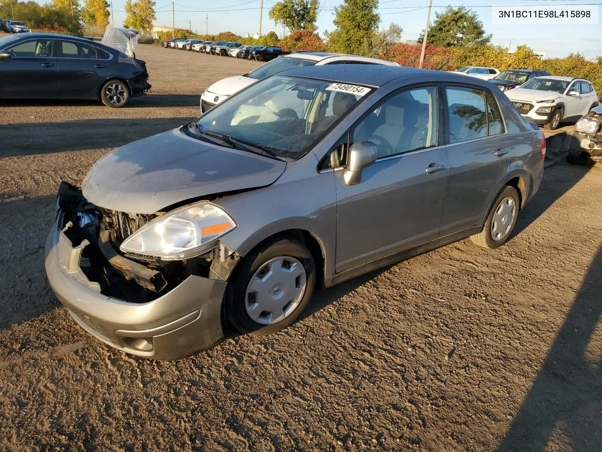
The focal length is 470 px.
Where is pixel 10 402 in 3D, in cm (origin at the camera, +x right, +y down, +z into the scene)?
(-158, 96, 253)

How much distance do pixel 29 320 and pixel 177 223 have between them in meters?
1.39

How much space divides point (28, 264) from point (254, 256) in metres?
2.19

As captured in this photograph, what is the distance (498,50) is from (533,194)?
31728 millimetres

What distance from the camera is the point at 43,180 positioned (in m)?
5.82

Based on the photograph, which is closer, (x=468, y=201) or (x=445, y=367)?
(x=445, y=367)

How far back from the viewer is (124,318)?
8.48 feet

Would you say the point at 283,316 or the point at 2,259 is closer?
the point at 283,316

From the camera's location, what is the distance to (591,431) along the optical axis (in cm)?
267

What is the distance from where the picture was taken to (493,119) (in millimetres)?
4523

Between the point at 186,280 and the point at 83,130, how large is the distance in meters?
7.38

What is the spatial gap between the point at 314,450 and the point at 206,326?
0.93m

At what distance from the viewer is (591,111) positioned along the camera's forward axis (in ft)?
30.6

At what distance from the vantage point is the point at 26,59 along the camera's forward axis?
32.3ft

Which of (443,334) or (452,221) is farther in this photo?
(452,221)

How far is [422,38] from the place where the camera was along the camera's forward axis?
215 feet

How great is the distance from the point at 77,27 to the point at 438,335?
73193 millimetres

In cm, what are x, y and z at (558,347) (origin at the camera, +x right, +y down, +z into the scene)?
(189, 89, 343)

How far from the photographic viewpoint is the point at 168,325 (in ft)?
8.65

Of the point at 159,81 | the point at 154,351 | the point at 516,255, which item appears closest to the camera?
the point at 154,351

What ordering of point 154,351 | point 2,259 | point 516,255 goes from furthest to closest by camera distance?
point 516,255
point 2,259
point 154,351

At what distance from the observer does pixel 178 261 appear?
2.78 meters

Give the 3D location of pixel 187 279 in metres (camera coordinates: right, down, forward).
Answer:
(-0.64, 0.30, 2.62)
